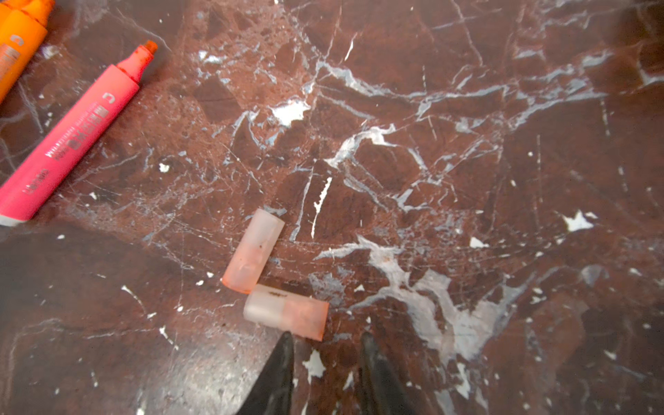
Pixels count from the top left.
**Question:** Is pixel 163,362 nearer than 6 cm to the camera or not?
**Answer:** no

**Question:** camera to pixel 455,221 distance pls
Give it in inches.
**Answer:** 4.6

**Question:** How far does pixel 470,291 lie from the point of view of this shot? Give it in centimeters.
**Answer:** 11.0

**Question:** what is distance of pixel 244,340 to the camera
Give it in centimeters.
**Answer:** 11.1

